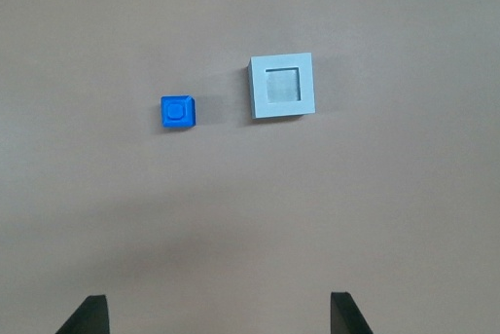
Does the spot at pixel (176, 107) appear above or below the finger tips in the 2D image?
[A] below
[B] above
B
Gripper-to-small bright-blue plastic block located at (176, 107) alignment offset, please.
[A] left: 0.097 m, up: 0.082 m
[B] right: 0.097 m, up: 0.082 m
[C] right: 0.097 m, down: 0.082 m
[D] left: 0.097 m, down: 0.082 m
A
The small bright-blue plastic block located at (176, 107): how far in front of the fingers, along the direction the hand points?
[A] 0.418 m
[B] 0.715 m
A
